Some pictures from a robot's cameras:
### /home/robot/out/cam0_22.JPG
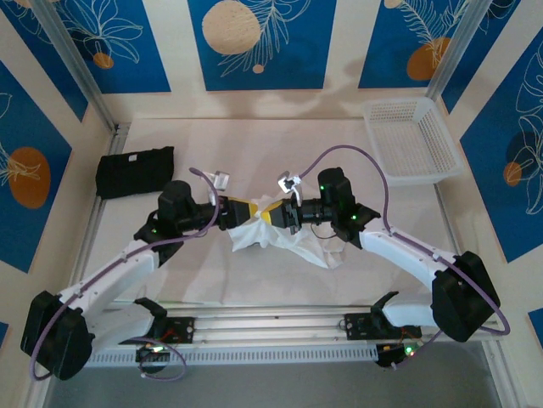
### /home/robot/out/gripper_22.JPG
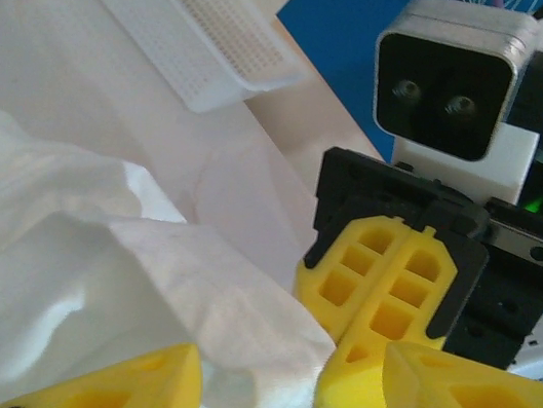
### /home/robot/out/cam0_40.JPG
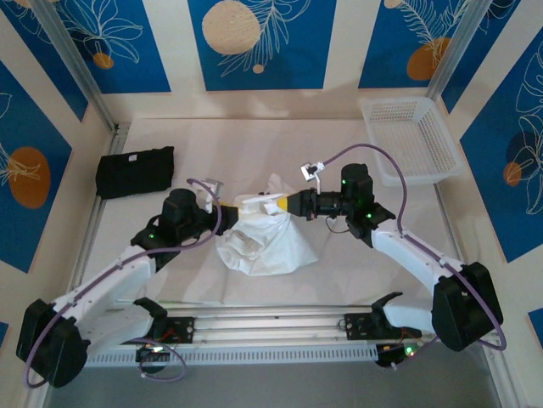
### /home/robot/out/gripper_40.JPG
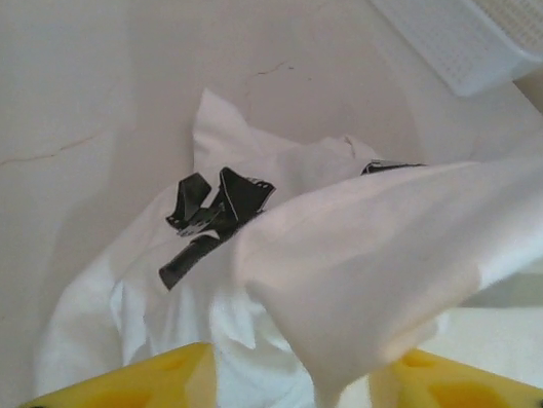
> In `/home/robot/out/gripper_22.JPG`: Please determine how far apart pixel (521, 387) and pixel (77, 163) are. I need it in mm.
Around 334 mm.
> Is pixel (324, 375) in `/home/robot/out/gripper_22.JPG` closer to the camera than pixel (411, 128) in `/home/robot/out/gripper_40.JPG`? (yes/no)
Yes.
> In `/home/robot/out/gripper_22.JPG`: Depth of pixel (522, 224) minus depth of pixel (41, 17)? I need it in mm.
Around -317 mm.
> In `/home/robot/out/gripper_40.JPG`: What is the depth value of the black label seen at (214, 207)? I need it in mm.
Around 285 mm.
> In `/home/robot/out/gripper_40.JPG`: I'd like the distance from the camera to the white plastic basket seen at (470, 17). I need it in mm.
Around 461 mm.
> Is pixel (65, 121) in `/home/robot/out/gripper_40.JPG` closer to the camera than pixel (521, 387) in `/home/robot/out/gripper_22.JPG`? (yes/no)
No.
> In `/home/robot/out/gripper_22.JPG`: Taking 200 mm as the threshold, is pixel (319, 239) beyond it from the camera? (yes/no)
No.
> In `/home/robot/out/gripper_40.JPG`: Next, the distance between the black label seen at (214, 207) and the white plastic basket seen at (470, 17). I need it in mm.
Around 390 mm.
